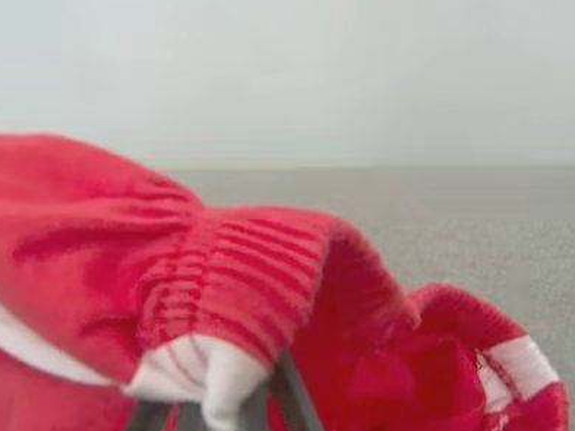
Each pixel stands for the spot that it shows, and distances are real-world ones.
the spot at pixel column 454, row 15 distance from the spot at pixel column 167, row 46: 11.4 inches
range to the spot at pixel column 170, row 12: 28.7 inches
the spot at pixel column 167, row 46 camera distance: 29.4 inches
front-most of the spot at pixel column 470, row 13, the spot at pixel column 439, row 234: The spot at pixel column 439, row 234
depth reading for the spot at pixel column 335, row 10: 25.6 inches
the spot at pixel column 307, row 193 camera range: 19.0 inches
